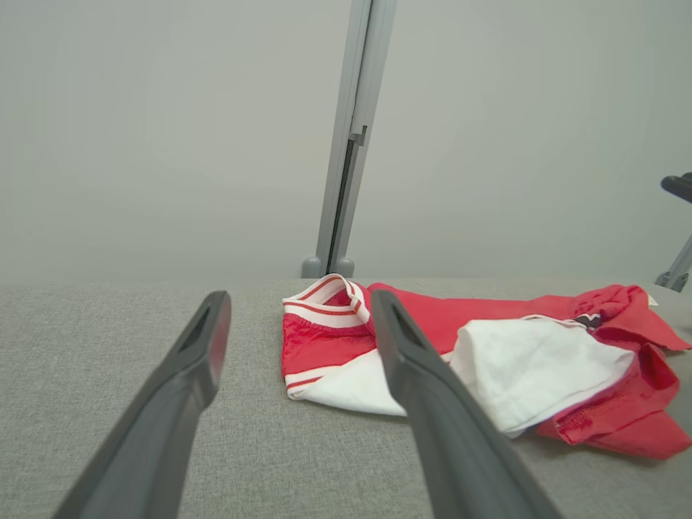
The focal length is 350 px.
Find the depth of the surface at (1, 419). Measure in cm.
17.4
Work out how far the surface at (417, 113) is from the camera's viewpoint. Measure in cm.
66.0
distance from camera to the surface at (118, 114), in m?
0.510
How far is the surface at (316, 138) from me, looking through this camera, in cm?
62.4
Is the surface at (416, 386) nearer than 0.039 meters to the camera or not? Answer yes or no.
no
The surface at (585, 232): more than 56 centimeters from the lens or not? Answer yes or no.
yes
